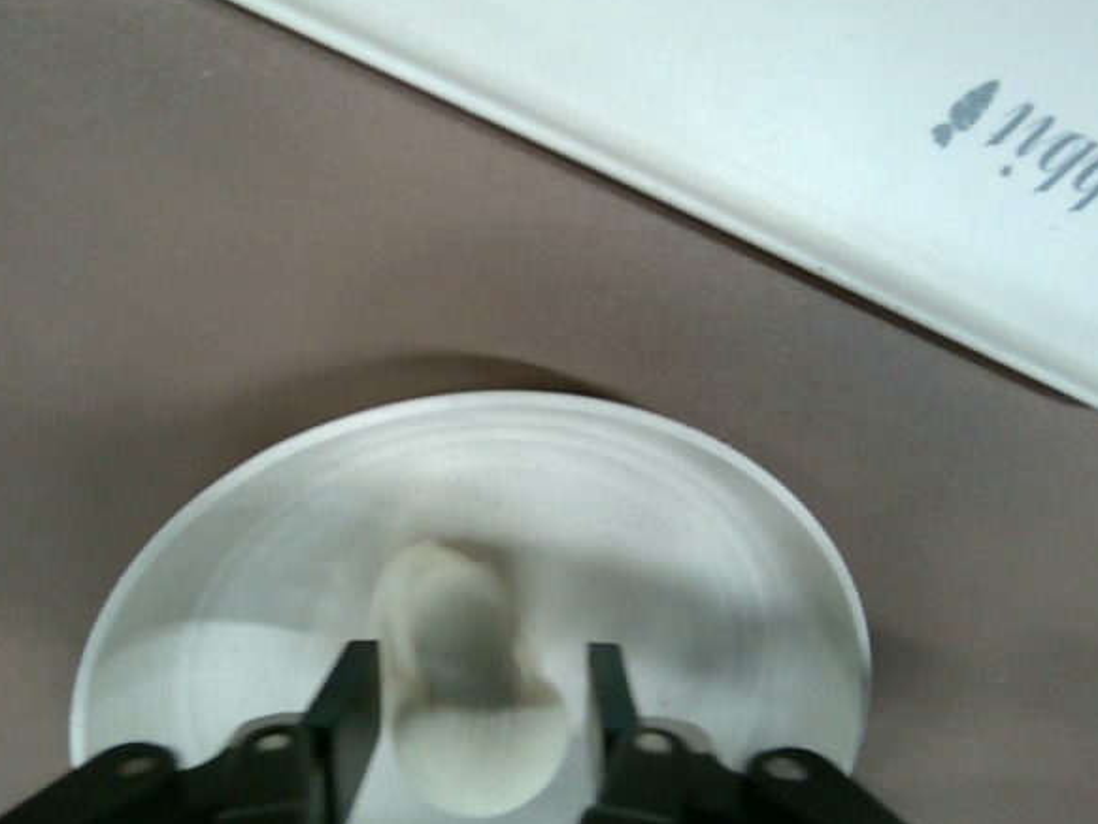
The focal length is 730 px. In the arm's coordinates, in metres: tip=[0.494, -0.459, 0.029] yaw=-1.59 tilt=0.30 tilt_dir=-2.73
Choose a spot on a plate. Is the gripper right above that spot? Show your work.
Plate: pixel (640, 538)
Where the gripper would land: (480, 710)
Gap right in the picture: about 0.043 m
Gap up in the picture: about 0.027 m
Picture right, in the arm's axes = (cos(yaw), sin(yaw)) = (cos(-1.59), sin(-1.59)) = (-0.019, -1.000)
Picture up, in the arm's axes = (-sin(yaw), cos(yaw)) = (1.000, -0.019)
Move = gap right * picture right + gap up * picture up = 0.043 * (-0.019, -1.000) + 0.027 * (1.000, -0.019) = (0.026, -0.044) m
Target = tip + move = (0.494, -0.459) + (0.026, -0.044) = (0.520, -0.503) m
Distance to move = sqrt(0.026^2 + (-0.044)^2) = 0.051 m
Lined up (within 0.02 m)? 0.051 >= 0.02, so no
